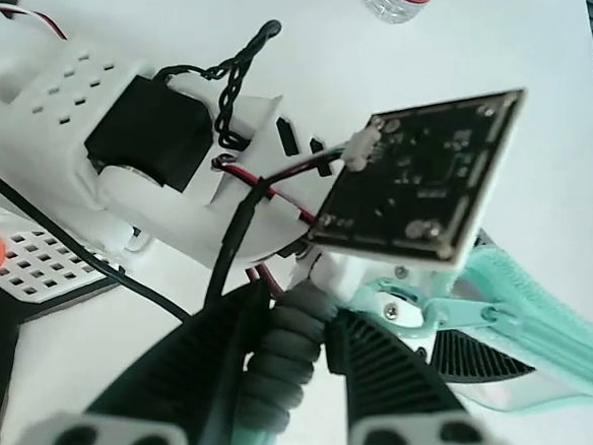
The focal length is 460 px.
<question>i need the depth for the surface at <384, 372>
No need to be exact.</question>
<answer>about 0.10 metres</answer>
<question>Compute the depth of the surface at <556, 253> in camera coordinates. No need to be exact.</question>
<answer>about 0.49 metres</answer>
<question>How much distance separates the camera from the surface at <129, 408>? No need to be exact.</question>
<answer>about 0.08 metres</answer>
<question>Which sits closer to the camera, the surface at <90, 420> or the surface at <223, 324>, in this frame?</question>
<answer>the surface at <90, 420></answer>
<question>Estimate the distance between the camera and the surface at <129, 389>. No need to be exact.</question>
<answer>about 0.09 metres</answer>
